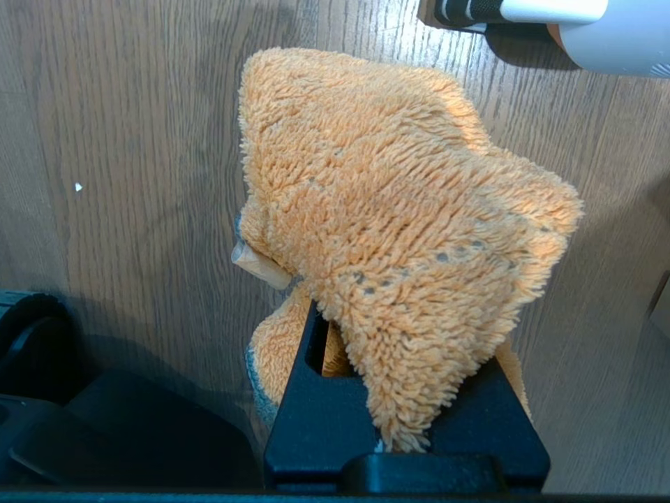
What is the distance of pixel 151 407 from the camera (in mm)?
487

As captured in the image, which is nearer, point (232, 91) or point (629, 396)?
point (232, 91)

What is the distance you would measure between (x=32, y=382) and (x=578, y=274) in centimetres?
54.1

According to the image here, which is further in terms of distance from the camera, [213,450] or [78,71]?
[213,450]

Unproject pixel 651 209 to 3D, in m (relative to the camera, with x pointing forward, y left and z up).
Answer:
(0.399, -0.287, 0.038)

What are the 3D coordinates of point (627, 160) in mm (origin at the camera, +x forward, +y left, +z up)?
(383, -253, 79)

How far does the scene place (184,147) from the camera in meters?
0.409

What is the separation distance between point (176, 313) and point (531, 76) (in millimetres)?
410

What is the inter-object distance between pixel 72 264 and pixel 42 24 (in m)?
0.225

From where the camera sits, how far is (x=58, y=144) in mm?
418

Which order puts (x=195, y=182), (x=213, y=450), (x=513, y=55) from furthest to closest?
(x=213, y=450) > (x=195, y=182) > (x=513, y=55)

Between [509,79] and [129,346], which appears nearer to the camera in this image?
[509,79]

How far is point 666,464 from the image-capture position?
20.73 inches

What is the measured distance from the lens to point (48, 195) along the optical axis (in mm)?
441

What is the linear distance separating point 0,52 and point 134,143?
0.418 ft

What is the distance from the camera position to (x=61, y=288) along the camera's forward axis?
1.591ft

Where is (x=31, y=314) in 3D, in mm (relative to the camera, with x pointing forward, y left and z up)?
(442, 296, -61)

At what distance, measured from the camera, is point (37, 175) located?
0.432 metres

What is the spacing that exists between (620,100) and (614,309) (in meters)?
0.205

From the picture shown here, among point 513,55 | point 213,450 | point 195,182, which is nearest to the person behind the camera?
point 513,55

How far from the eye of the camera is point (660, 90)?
35.7 cm

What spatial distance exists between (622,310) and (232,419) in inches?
17.77

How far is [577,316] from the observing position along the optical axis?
1.482 ft
